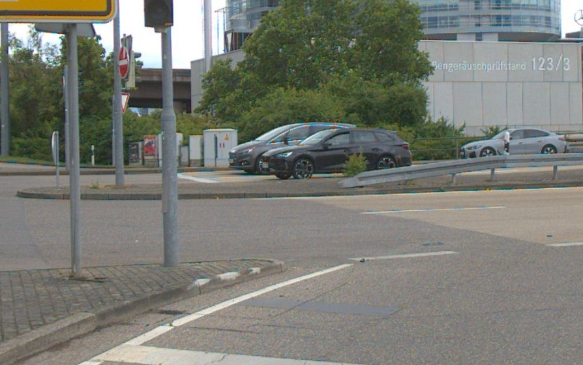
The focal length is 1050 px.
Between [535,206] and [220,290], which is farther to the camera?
[535,206]

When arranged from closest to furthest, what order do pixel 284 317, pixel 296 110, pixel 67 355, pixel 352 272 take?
pixel 67 355 → pixel 284 317 → pixel 352 272 → pixel 296 110

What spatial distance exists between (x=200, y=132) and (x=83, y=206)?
32970mm

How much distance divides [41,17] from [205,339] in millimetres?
3916

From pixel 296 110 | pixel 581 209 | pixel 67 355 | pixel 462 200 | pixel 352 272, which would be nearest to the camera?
pixel 67 355

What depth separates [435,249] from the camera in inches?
541

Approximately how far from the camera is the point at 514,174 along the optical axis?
30466mm

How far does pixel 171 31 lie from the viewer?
1102 cm

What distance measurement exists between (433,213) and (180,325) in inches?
462

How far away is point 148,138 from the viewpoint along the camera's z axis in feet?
172

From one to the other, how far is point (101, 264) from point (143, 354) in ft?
18.0

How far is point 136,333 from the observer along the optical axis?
25.7 feet

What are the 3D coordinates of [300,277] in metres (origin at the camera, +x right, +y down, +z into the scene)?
(0.10, 0.94, 11.02)

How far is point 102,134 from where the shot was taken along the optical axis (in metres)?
55.3

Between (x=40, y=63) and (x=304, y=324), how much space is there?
2300 inches

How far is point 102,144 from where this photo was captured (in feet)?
178

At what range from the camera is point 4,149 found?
6348 cm

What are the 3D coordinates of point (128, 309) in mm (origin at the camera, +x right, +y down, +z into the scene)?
(-1289, 948, 8352)

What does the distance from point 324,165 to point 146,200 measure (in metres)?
8.92

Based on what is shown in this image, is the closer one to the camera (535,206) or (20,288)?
(20,288)

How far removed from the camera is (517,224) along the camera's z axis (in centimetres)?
1694

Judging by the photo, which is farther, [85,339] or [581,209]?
[581,209]

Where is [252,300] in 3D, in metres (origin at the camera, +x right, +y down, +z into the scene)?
(-0.35, 0.99, 9.38)
